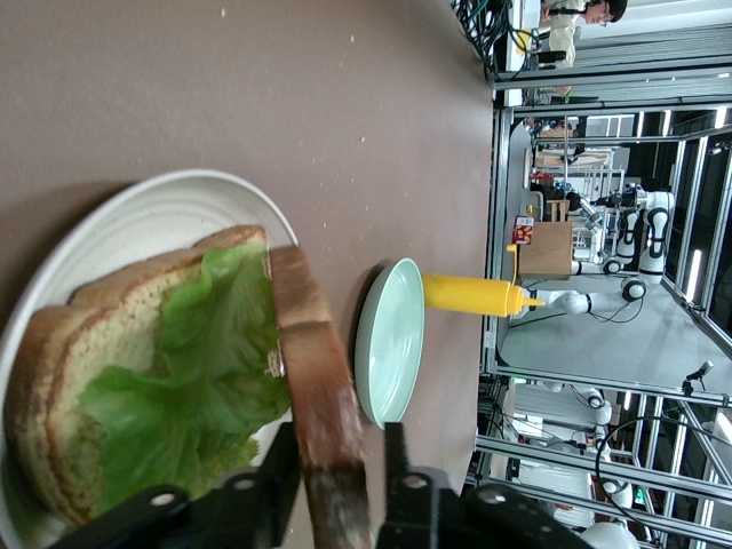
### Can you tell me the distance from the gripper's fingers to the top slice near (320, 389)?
3.7cm.

